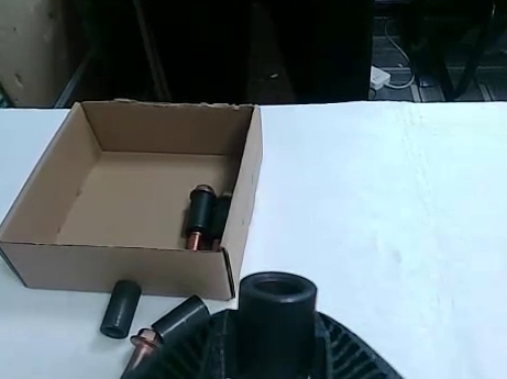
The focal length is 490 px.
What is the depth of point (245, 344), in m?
0.132
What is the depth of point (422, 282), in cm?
33.5
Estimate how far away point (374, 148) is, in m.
0.425
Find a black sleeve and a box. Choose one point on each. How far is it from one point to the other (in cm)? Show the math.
Black sleeve: at (275, 364), depth ≈ 13.1 cm
Box: at (114, 269), depth ≈ 31.9 cm
Difference in the image plane ≈ 11.0 cm
Depth difference = 31.9 − 13.1 = 18.8 cm
Total distance = √(difference in the image plane² + depth difference²) = √(11.0² + 18.8²) = 21.8 cm
